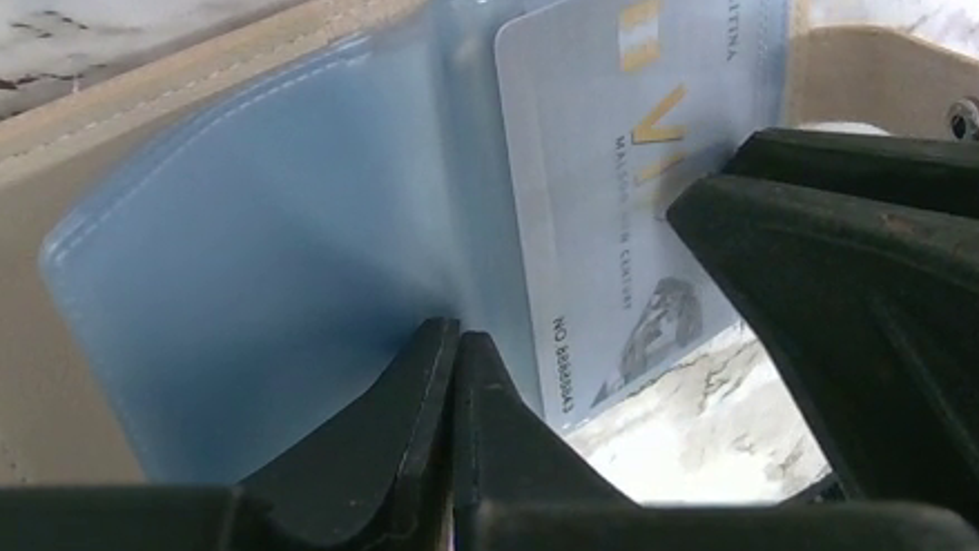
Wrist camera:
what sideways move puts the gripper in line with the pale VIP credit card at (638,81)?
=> Right by 3.2 cm.
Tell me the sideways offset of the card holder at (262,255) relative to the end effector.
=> Left by 2.4 cm.
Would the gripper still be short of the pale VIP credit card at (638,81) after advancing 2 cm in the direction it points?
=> Yep.
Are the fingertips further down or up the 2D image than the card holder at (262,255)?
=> Down.
